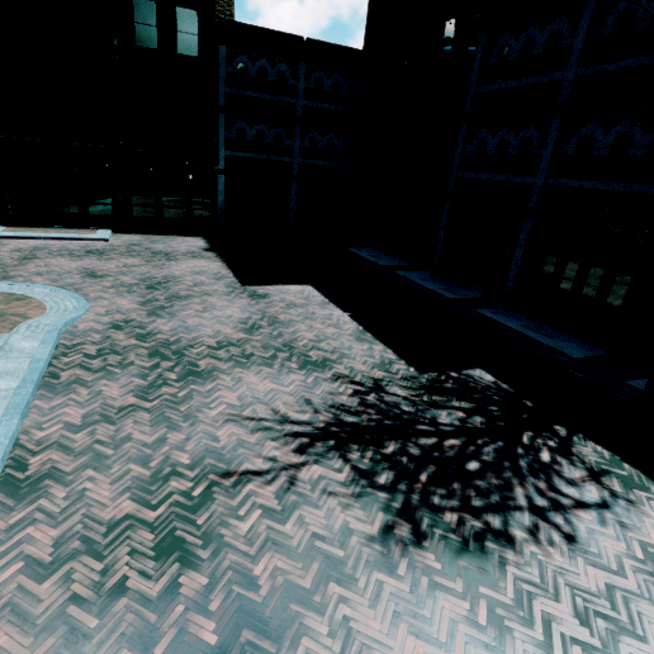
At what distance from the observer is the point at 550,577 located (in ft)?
15.1

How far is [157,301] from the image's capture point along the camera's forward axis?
11.8 m

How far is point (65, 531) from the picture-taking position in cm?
441

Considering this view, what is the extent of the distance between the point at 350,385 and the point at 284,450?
2492 millimetres

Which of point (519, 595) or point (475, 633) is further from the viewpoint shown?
point (519, 595)

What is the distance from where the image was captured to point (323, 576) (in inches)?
169

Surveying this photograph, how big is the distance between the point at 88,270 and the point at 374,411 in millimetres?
11750

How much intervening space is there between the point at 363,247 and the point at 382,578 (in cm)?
1998

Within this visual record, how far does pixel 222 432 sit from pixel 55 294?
817 cm

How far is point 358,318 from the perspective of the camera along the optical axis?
39.9 feet

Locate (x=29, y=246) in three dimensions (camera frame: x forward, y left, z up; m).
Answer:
(16.18, 12.11, 3.25)

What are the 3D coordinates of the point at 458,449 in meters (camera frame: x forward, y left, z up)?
(6.67, -2.14, -2.02)

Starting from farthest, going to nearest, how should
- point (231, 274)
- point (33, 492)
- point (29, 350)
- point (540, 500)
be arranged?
point (231, 274)
point (29, 350)
point (540, 500)
point (33, 492)

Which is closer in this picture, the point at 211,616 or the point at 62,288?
the point at 211,616

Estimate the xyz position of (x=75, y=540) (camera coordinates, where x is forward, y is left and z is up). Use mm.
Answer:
(4317, 2778, -2359)

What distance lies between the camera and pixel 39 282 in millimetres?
12239

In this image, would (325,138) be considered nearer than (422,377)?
No

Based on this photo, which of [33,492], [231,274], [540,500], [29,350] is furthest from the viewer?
[231,274]

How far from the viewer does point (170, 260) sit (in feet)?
53.8

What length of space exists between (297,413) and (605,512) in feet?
15.5

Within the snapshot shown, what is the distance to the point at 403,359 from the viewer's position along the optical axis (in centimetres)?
977

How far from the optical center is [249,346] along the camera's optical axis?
950 centimetres

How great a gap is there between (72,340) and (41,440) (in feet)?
12.1
